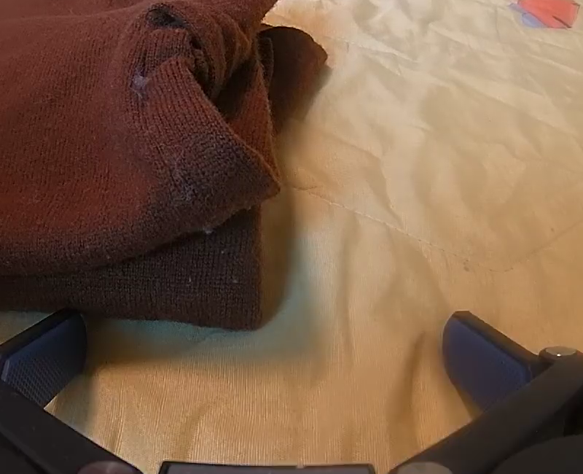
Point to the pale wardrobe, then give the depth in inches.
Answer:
not found
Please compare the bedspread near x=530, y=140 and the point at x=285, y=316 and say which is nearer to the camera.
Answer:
the point at x=285, y=316
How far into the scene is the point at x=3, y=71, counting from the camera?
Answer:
around 6.6 inches
